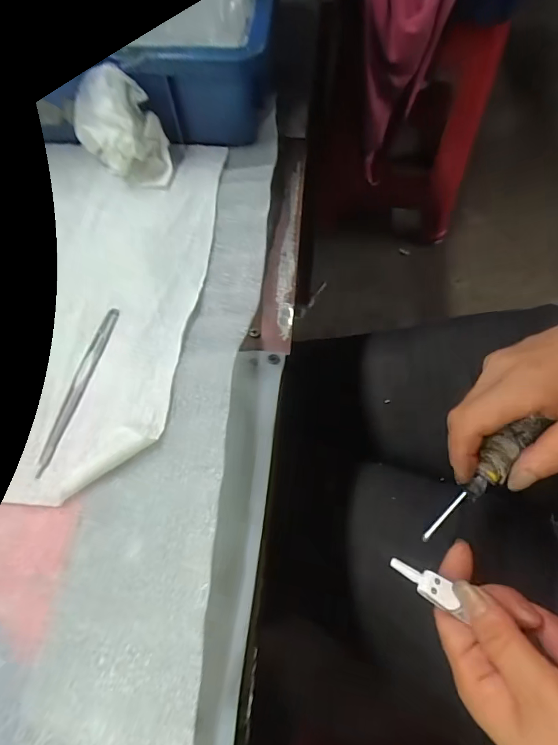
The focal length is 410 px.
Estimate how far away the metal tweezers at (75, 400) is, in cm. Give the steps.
Edges: (114, 308), (35, 476)
Real size across the view ≈ 11.2 cm
Apparent size = √((114 - 35)² + (476 - 308)²) = 186 px
Depth = focal length × real size / apparent size = 410 × 11.2 / 186 = 24.7 cm
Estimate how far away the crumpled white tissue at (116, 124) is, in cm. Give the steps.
Edges: (97, 65), (159, 187)
Real size across the view ≈ 9.9 cm
Apparent size = √((159 - 97)² + (187 - 65)²) = 137 px
Depth = focal length × real size / apparent size = 410 × 9.9 / 137 = 29.6 cm
